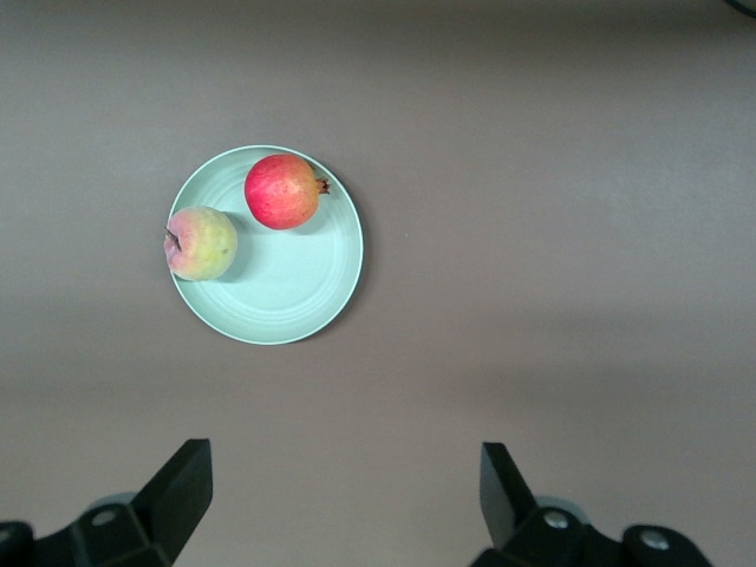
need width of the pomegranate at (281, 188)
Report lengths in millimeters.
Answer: 76 mm
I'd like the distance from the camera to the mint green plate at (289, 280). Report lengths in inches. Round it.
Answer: 21 in
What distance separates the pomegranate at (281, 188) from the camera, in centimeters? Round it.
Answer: 46 cm
